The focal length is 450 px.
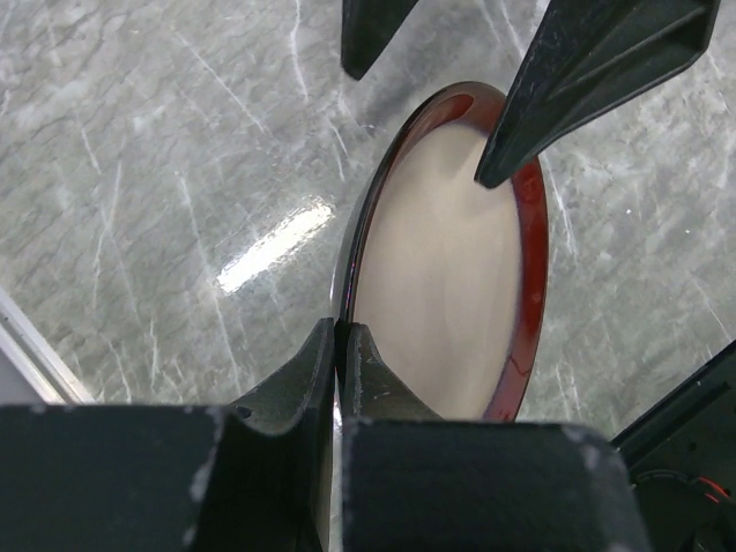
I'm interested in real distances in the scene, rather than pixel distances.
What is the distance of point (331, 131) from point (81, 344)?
0.211 meters

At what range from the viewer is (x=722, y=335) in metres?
0.311

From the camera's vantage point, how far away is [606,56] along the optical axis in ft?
0.439

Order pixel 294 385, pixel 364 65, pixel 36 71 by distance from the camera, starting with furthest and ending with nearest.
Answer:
pixel 36 71
pixel 364 65
pixel 294 385

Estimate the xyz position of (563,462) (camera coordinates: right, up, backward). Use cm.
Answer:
(1.4, -1.3, -3.2)

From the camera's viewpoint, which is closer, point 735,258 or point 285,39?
point 285,39

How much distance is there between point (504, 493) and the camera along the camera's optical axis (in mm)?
30

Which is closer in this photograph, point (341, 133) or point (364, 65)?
point (364, 65)

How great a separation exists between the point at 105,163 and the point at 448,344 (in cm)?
24.0

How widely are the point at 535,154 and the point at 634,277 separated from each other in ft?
0.654

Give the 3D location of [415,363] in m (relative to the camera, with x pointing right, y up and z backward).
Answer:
(0.021, -0.038, -0.198)

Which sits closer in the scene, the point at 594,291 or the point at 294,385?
the point at 294,385

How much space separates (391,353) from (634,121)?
249 millimetres

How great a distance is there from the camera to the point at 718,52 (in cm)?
30.8

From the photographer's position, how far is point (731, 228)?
0.310 m

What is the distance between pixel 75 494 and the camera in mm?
30

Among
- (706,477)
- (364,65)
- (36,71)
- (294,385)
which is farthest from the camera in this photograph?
(706,477)

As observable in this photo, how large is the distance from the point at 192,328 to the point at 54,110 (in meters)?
0.163

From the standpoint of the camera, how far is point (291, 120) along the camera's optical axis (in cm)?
29.1

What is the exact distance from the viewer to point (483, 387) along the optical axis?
241 mm

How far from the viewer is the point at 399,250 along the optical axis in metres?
0.181

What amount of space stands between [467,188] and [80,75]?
25.5 cm

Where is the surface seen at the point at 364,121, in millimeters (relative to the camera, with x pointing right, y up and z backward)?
(-2, 100, -294)
